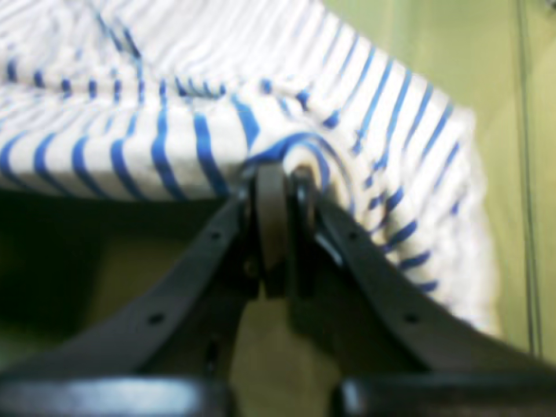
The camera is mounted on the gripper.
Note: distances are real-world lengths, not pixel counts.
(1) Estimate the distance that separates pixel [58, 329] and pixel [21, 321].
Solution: ~1.1 in.
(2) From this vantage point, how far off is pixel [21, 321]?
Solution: ~8.9 in.
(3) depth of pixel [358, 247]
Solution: ~3.1 in.
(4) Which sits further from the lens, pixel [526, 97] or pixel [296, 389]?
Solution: Pixel [526, 97].
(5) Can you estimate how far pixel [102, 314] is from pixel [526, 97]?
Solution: ~16.7 in.
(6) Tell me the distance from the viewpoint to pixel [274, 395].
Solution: ~8.6 in.
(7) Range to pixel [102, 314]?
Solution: ~9.0 in.
